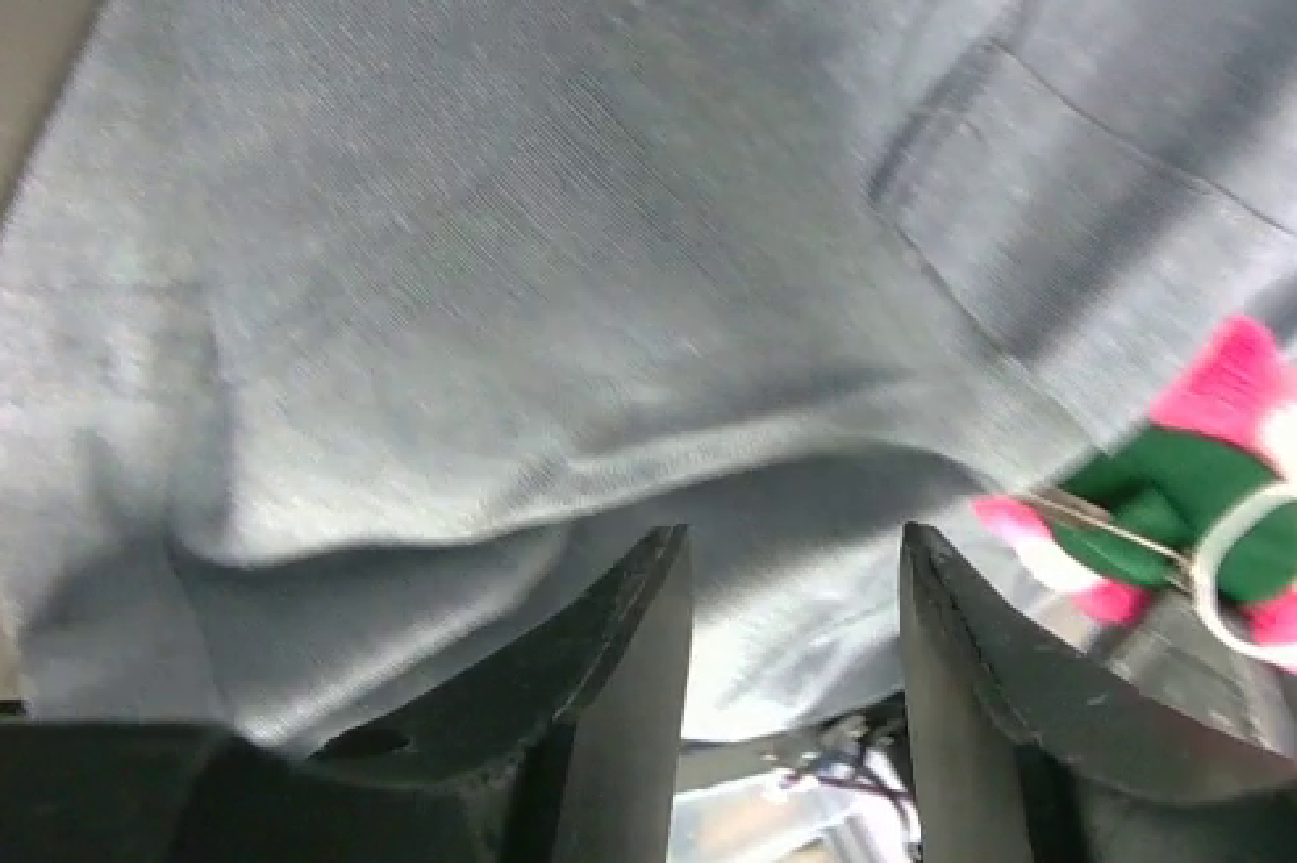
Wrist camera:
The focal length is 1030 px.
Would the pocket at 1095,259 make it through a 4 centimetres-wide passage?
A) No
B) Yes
B
